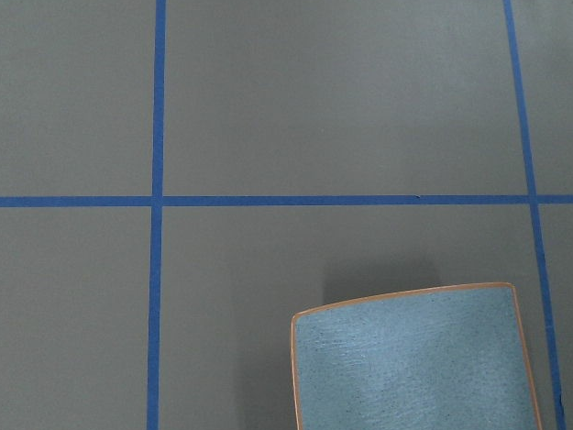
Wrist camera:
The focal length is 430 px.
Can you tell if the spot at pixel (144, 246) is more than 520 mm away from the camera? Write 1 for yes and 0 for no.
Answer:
0
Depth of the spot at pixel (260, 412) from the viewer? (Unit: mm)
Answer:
398 mm.
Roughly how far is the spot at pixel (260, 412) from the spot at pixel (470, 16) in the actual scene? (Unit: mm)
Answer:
494 mm.
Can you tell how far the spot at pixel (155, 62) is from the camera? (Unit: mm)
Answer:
441 mm.
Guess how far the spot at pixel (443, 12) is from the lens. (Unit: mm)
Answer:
497 mm.
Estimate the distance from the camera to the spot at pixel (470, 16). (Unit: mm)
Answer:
501 mm.
